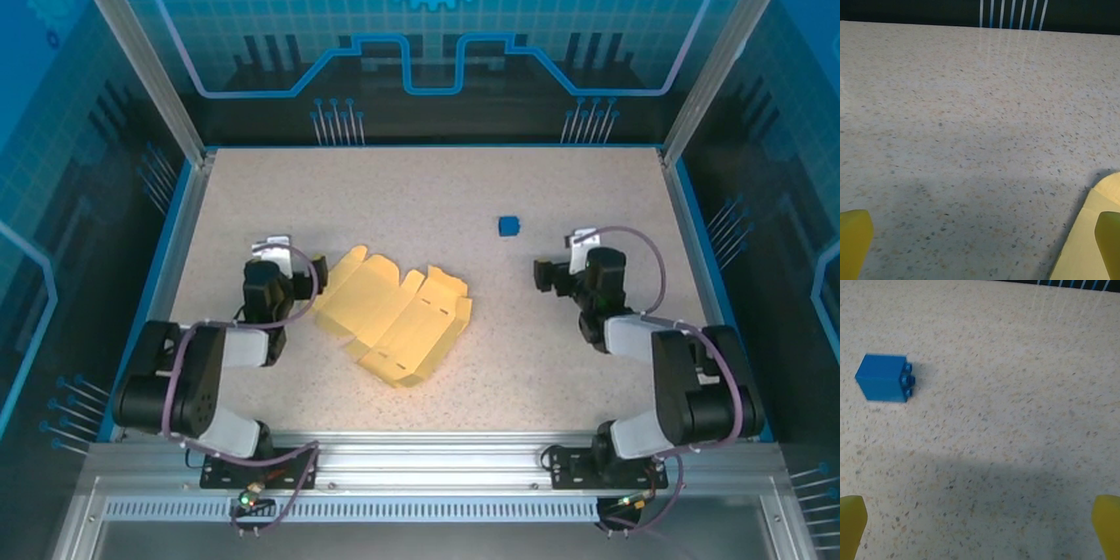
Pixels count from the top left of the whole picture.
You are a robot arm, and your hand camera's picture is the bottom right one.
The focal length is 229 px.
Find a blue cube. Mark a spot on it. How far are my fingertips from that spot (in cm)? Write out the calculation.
Where the fingertips would meet: pixel (978, 507), depth ≈ 9.3 cm
Blue cube: pixel (884, 378), depth ≈ 19.4 cm
Forward = object depth - fingertip depth = 19.4 - 9.3 = 10.1 cm
Right of the fingertips ≈ -7.9 cm
Down from the fingertips ≈ -7.2 cm
Straight-line distance = √(forward² + right² + down²) = √(10.1² + (-7.9)² + (-7.2)²) = 14.7 cm
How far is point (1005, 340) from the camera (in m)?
0.28
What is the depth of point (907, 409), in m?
0.21
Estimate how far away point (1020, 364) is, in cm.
25.6
